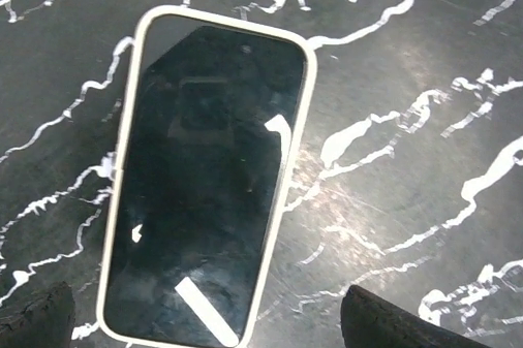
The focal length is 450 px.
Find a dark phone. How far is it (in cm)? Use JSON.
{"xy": [219, 80], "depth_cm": 18.5}
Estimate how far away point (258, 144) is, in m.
0.193
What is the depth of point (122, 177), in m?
0.195
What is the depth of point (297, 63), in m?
0.184
